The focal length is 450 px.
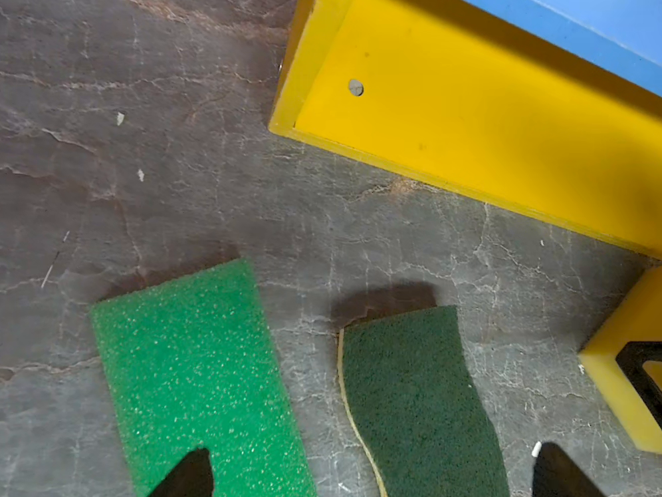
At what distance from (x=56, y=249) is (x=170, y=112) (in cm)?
8.1

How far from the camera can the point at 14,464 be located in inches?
7.85

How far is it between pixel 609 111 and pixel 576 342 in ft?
0.540

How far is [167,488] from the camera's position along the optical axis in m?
0.087

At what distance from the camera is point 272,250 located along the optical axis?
243 millimetres

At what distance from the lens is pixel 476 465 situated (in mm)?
228

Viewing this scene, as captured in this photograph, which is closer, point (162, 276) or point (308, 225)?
point (162, 276)

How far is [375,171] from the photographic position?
0.878 feet

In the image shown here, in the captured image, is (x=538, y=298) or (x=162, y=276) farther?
(x=538, y=298)

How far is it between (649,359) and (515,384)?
0.074 m

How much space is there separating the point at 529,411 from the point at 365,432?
4.55 inches

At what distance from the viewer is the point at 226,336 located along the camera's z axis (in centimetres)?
21.0

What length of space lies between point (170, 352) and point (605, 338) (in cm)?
25.7

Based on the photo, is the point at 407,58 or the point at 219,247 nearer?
the point at 219,247

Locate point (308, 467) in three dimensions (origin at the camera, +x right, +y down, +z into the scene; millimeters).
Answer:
(-9, 91, 211)

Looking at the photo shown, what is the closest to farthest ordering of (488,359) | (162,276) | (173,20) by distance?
(162,276), (173,20), (488,359)

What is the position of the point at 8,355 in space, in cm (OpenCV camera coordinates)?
(-13.3, 4.1, 20.4)

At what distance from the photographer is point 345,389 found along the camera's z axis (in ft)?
0.735

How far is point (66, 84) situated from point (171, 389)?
5.78 inches

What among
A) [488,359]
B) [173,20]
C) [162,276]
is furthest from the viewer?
[488,359]

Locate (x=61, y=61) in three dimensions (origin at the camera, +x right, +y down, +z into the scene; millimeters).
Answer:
(-131, -87, 229)

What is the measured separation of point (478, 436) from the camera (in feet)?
0.760

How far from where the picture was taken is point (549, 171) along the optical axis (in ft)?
0.957
